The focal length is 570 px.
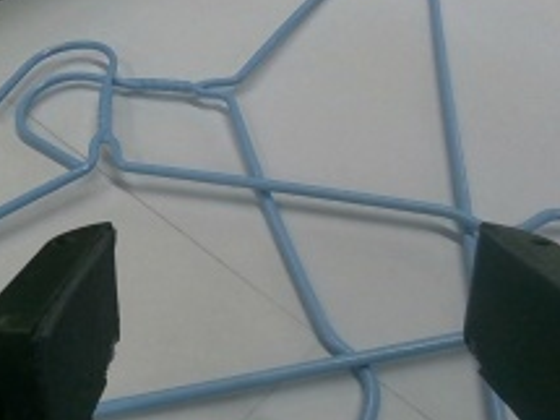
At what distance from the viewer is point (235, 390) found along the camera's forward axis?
0.563ft

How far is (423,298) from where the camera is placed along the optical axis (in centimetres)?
19.3

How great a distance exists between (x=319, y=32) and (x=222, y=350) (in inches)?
7.38

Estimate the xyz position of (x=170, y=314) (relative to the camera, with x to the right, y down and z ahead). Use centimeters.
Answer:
(-3.8, 3.6, 19.0)

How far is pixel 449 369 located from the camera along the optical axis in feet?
0.58

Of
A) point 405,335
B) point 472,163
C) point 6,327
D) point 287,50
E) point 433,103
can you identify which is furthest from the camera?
point 287,50

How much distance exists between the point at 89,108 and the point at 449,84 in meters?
0.17

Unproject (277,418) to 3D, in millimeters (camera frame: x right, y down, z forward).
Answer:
(-1, 62, 166)

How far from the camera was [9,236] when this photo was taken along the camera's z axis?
21.4cm

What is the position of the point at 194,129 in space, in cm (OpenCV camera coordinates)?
(-3.9, -3.6, 25.3)

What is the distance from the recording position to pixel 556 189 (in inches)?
8.90

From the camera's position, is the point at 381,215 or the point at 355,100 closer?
the point at 381,215

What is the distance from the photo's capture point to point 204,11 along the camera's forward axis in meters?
0.32

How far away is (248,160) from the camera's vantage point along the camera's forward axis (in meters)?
0.24

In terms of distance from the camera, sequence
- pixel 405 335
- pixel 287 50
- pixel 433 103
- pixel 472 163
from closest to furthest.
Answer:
pixel 405 335, pixel 472 163, pixel 433 103, pixel 287 50

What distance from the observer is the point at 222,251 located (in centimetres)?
20.7

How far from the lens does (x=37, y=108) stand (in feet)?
0.87

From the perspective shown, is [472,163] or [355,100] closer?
[472,163]

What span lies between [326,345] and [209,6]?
0.22 metres

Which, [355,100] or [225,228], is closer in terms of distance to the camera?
[225,228]

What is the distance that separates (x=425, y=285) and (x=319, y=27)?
16.6cm

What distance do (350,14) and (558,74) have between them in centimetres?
10.8

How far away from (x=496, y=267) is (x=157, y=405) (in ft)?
0.38
